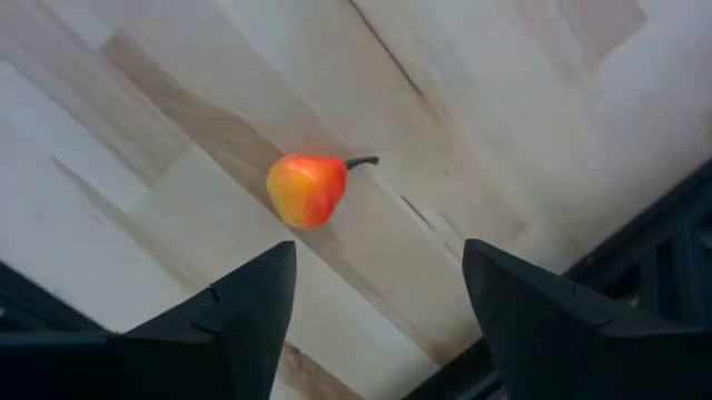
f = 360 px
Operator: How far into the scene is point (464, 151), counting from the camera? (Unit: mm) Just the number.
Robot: 164
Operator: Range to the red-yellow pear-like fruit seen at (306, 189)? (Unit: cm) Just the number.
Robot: 13.3
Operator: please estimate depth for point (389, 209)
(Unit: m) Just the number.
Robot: 0.168
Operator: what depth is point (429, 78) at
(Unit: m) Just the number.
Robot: 0.151
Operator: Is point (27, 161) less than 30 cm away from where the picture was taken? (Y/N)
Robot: Y
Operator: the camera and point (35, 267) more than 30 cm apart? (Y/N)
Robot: N
